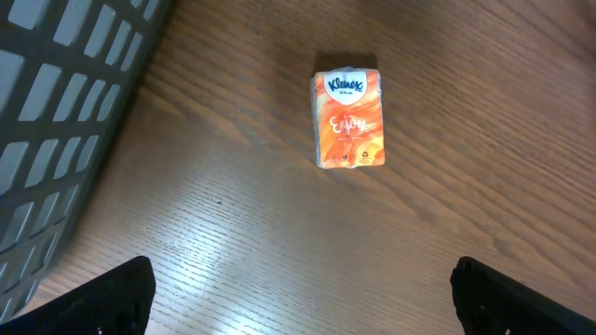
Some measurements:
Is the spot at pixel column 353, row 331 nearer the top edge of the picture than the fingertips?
No.
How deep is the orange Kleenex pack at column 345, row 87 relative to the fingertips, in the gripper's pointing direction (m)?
About 0.162 meters along the axis.
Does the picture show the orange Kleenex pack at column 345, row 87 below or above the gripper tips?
The orange Kleenex pack at column 345, row 87 appears above the gripper tips in the picture.
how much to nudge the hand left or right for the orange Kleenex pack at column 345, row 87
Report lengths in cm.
Approximately 3.4 centimeters right.
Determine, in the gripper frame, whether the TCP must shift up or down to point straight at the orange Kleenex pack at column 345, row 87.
Move up.
